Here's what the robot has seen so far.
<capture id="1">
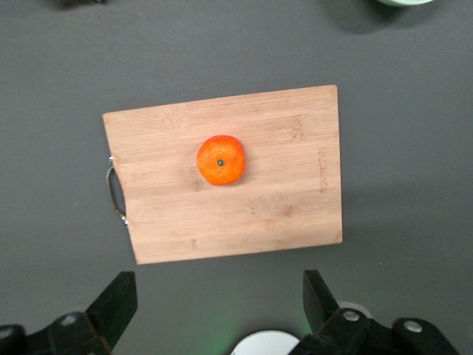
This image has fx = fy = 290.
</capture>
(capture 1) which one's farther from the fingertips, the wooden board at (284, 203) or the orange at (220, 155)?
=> the wooden board
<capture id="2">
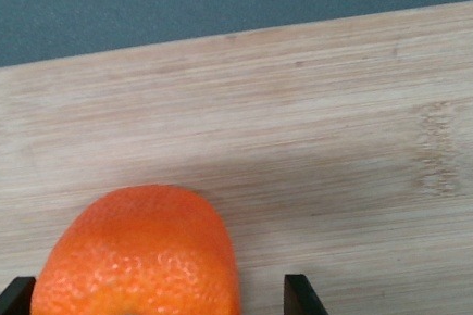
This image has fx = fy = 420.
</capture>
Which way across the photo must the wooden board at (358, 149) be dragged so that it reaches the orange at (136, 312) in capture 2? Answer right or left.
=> left
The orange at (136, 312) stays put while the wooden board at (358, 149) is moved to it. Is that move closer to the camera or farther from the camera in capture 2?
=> closer
